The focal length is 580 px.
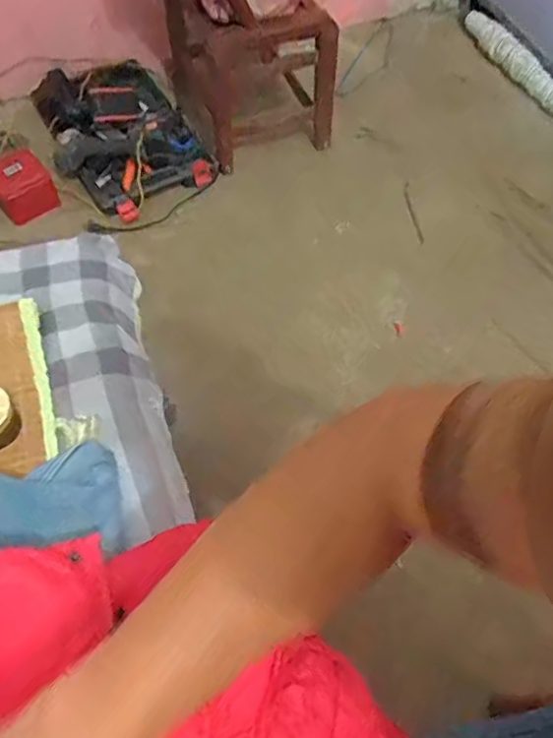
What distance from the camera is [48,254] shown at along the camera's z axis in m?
0.726

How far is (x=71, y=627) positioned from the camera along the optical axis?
1.392ft

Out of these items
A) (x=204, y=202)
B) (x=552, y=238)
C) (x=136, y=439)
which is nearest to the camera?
(x=136, y=439)

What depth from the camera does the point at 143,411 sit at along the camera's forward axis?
64.5 centimetres

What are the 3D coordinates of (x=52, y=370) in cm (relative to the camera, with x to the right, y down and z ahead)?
(-24.9, 0.2, 64.9)

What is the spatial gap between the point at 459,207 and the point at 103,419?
0.890 m

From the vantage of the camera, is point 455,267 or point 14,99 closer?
point 455,267

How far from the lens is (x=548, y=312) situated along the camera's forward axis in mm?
1250

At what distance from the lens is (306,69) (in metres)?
1.317

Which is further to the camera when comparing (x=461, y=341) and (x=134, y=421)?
(x=461, y=341)

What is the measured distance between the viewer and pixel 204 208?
50.62 inches

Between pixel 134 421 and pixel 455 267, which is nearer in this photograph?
pixel 134 421

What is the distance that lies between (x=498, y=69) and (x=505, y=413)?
57.08 inches

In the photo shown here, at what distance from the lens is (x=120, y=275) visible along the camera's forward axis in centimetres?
74.5

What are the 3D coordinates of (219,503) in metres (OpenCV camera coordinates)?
(-0.092, 0.217, 0.944)

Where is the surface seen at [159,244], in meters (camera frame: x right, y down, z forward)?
(-0.251, -0.268, 1.254)

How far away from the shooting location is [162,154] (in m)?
1.278

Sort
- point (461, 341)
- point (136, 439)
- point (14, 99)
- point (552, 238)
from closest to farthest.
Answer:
point (136, 439)
point (461, 341)
point (552, 238)
point (14, 99)

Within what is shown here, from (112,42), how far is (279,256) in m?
0.671

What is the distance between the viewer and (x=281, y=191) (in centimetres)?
145.6

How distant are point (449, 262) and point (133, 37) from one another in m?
0.919

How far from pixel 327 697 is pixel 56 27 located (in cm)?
152.5

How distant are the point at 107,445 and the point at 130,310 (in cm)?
19.9
